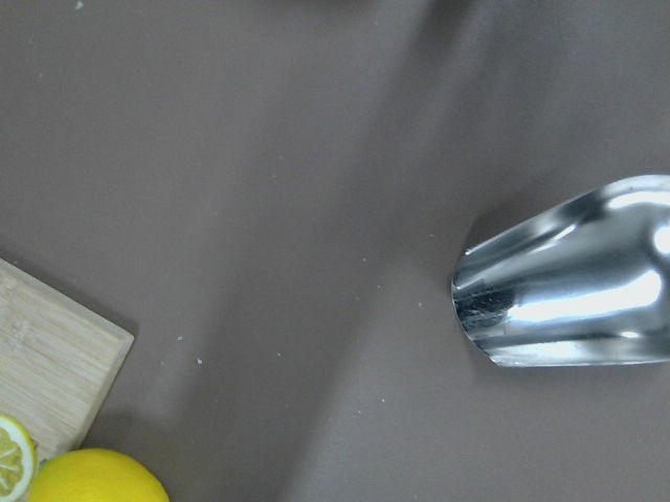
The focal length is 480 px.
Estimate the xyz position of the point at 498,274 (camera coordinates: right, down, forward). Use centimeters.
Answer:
(9.3, 1.4, 27.8)

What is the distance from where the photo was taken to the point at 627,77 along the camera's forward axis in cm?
28.7

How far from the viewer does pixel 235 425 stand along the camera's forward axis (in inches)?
12.21

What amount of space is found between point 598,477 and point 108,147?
0.37 meters

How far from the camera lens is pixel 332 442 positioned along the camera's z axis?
304 mm

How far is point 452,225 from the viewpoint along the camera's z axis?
297 mm

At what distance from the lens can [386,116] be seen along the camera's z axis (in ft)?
0.99

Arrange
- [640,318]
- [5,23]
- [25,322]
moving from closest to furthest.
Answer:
[640,318] → [25,322] → [5,23]

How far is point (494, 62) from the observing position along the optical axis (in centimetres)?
29.5

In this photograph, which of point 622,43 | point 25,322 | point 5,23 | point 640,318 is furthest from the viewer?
point 5,23

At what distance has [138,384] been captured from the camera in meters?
0.32

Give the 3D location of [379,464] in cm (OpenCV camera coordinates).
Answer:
(2.7, 13.4, 30.0)

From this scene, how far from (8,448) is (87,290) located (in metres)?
0.11

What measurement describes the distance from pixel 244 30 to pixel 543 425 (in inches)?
12.13

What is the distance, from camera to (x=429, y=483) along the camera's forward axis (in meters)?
0.30

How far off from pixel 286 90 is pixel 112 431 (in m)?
0.25

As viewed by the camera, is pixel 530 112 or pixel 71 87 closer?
pixel 530 112

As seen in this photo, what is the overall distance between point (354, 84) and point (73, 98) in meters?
0.19

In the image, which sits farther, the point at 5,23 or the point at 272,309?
the point at 5,23

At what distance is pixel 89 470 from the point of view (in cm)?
27.4

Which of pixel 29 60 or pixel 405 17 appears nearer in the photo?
pixel 405 17

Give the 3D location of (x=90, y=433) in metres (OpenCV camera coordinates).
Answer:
(-0.163, 0.122, 0.320)

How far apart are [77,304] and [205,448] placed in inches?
4.89
